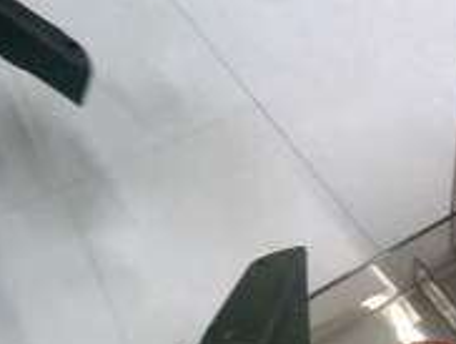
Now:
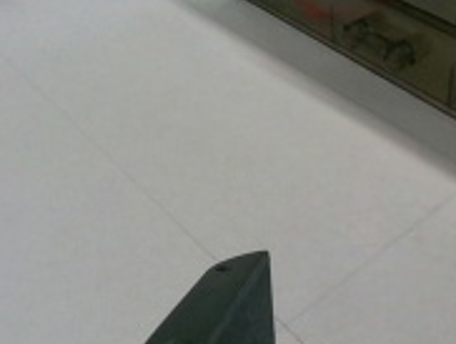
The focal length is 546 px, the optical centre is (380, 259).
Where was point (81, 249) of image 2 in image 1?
out of view
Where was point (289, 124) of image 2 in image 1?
out of view
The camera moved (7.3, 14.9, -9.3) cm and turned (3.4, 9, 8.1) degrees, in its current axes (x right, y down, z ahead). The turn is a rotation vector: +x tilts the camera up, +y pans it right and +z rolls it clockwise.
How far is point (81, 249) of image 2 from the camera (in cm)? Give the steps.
Match in image 1: out of view, so can't triangulate
Depth ≈ 18.1 cm
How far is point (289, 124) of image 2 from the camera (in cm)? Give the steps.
Match in image 1: out of view, so can't triangulate
Depth ≈ 22.1 cm
